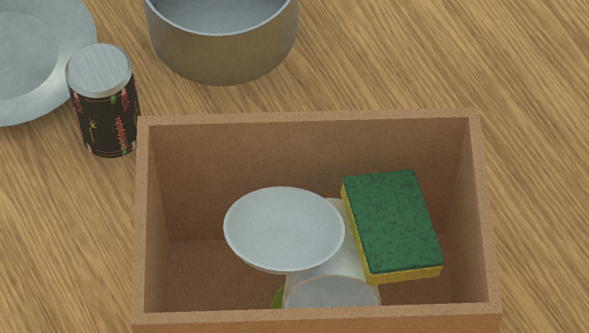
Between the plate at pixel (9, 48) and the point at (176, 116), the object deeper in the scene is the plate at pixel (9, 48).
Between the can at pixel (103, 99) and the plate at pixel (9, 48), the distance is 0.22 m.
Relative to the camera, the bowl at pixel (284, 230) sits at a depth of 1.22 m.
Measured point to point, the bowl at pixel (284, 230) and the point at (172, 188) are 0.13 m apart.
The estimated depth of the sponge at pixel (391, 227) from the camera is 1.20 m.
